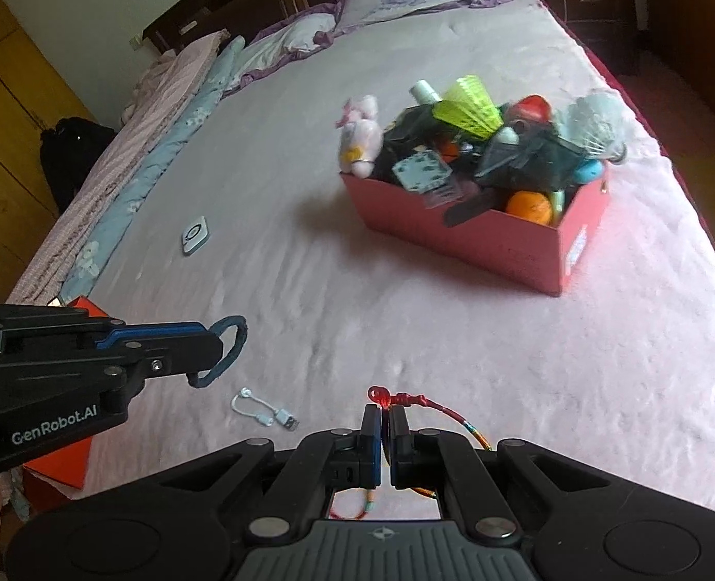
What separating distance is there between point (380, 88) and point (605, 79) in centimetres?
49.6

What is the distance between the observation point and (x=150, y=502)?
0.057 meters

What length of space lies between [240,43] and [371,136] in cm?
166.9

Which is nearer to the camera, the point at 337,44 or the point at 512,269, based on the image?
the point at 512,269

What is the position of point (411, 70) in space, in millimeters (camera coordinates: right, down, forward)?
(120, -540, 827)

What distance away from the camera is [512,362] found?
0.334 metres

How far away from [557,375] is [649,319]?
0.114m

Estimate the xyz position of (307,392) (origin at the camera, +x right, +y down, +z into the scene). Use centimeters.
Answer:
(-5.5, 11.0, 40.8)

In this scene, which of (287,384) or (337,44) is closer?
(287,384)

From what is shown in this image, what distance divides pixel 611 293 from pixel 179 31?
8.045 feet

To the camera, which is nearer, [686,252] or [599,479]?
[599,479]

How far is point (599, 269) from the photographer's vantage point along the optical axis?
34.7 cm

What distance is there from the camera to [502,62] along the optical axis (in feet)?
2.308

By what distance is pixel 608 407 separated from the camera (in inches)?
10.60

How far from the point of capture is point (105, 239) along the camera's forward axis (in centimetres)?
99.7

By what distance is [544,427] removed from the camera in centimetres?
28.7

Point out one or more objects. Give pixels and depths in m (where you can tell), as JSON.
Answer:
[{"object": "red cord", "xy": [431, 406]}, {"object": "bed", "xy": [327, 283], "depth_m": 0.493}, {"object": "pink box", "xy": [489, 244], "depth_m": 0.371}]

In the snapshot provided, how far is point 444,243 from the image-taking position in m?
0.428
